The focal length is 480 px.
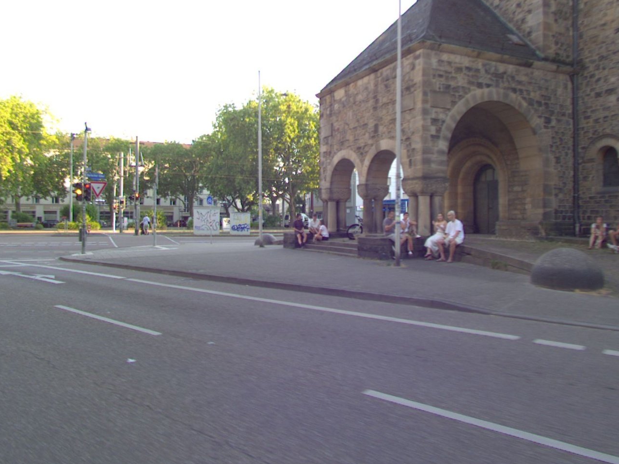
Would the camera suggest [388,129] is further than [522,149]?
No

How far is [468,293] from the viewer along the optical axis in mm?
9172

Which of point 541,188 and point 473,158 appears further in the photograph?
point 473,158

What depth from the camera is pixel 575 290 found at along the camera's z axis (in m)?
9.38

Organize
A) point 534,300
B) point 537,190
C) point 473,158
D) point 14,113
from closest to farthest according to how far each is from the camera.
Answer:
1. point 534,300
2. point 537,190
3. point 473,158
4. point 14,113

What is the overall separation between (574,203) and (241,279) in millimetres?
13388

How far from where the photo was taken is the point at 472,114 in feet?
61.7

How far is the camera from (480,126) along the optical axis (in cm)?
1930

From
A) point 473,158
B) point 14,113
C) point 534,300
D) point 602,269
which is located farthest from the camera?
point 14,113

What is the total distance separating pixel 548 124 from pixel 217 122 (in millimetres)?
66512

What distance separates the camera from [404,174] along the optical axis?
1607 cm

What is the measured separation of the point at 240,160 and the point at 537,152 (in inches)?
2140

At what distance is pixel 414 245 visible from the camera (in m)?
14.9

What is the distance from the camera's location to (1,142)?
5343cm

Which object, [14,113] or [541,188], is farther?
[14,113]

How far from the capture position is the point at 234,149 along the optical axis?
71.9 m

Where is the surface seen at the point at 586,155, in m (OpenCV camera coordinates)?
(10.05, -2.73, 17.98)

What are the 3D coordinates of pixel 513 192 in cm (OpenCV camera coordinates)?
(778, -150, 1891)

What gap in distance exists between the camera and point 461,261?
13852 millimetres

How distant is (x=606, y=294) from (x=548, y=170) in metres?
9.68

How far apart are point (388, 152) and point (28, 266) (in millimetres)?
13056

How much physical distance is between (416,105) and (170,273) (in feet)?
29.9

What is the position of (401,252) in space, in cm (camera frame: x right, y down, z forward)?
(275, 58, 1475)
